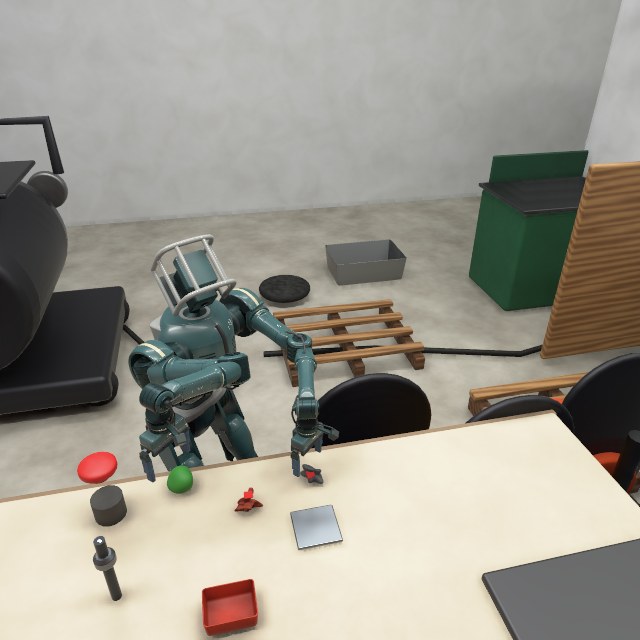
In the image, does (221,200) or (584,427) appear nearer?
(584,427)

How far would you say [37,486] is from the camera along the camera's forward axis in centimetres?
282.4

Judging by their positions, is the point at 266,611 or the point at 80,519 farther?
the point at 80,519

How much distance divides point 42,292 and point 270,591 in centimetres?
240.9

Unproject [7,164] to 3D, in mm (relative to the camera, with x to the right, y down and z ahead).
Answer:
(-1905, -948, 3273)

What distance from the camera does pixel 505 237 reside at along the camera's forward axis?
166.96 inches

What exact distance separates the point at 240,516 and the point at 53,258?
2.504 metres

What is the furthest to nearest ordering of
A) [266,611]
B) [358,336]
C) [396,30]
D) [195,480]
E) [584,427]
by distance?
[396,30] → [358,336] → [584,427] → [195,480] → [266,611]

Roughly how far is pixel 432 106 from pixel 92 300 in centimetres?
442.8

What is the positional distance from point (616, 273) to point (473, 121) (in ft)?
11.904

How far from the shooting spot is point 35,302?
9.721 feet

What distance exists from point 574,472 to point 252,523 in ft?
3.402

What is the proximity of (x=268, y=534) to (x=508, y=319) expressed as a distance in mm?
3296

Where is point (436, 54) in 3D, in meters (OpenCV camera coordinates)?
(1.294, -2.950, 5.964)

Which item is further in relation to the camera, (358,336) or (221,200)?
(221,200)

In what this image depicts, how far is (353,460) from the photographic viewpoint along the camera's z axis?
5.820 feet

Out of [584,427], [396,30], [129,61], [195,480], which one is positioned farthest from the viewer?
[396,30]

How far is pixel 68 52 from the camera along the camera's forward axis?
17.020ft

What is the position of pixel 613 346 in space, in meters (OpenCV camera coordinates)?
(2.090, 0.189, 3.822)

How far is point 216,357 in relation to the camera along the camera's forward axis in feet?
5.816

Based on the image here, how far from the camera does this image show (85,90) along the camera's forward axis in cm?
538.1

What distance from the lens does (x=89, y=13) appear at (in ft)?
16.631

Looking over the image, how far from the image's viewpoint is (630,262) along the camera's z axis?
3461 millimetres
